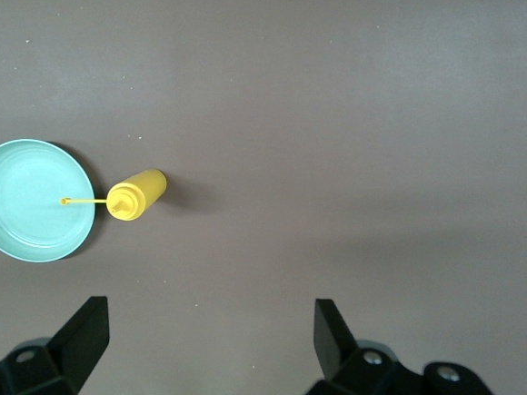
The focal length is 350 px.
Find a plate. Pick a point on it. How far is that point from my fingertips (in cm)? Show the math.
Where the fingertips would meet: at (215, 306), depth ≈ 16.4 cm
Plate: at (21, 181), depth ≈ 56.3 cm
Forward = object depth - fingertip depth = 56.3 - 16.4 = 39.9 cm
Right of the fingertips ≈ -34.0 cm
Down from the fingertips ≈ -5.6 cm
Distance = sqrt(forward^2 + right^2 + down^2) = sqrt(39.9^2 + (-34.0)^2 + (-5.6)^2) = 52.7 cm
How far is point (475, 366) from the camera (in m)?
0.605
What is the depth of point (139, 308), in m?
0.600
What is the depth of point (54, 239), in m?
0.575
